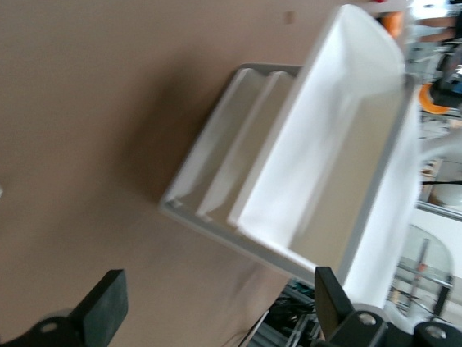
Tool tip up/down in camera frame to the drawer @ (338, 158): up
the drawer @ (338, 158) left or right of hand: right
forward distance from the fingertips along the gripper's axis to the drawer @ (338, 158): 27 centimeters
